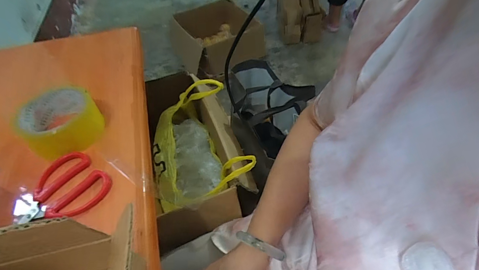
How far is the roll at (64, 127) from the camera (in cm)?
36.1
